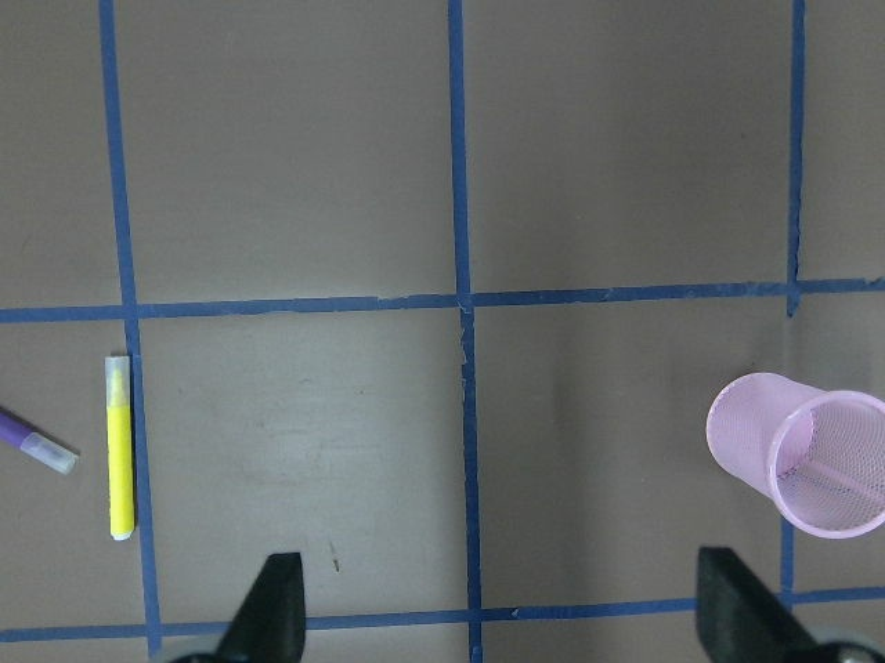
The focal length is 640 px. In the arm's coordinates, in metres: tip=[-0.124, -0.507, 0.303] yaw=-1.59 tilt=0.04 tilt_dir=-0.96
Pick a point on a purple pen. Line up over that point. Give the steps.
Purple pen: at (17, 434)
Spot straight below the gripper: (450, 377)
Error right in the image ≈ -0.311 m
Error up in the image ≈ -0.035 m
Image right, in the arm's axes = (cos(yaw), sin(yaw)) = (cos(-1.59), sin(-1.59)) = (-0.019, -1.000)
Image up, in the arm's axes = (-sin(yaw), cos(yaw)) = (1.000, -0.019)
Move = error right × image right + error up × image up = -0.311 × (-0.019, -1.000) + (-0.035) × (1.000, -0.019) = (-0.029, 0.312) m
Goal = tip + move = (-0.124, -0.507) + (-0.029, 0.312) = (-0.153, -0.195) m
Length of the move = √((-0.029)² + 0.312²) = 0.313 m
Lined up before moving (within 0.02 m)? 0.313 ≥ 0.02, so no
